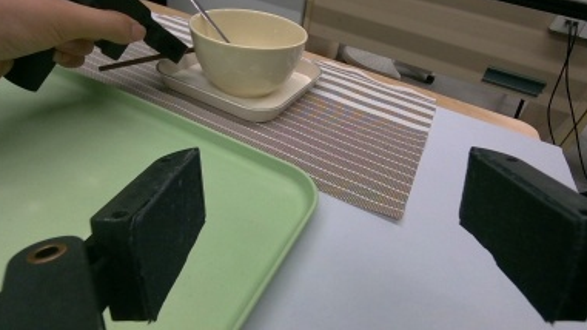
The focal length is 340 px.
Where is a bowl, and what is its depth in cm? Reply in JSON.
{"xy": [247, 65], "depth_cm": 31.1}
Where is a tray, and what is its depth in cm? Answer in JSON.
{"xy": [74, 136], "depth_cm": 26.3}
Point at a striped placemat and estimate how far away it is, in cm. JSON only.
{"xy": [348, 133], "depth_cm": 33.8}
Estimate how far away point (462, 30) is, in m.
1.255
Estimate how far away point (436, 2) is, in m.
1.242
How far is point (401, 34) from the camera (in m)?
1.369
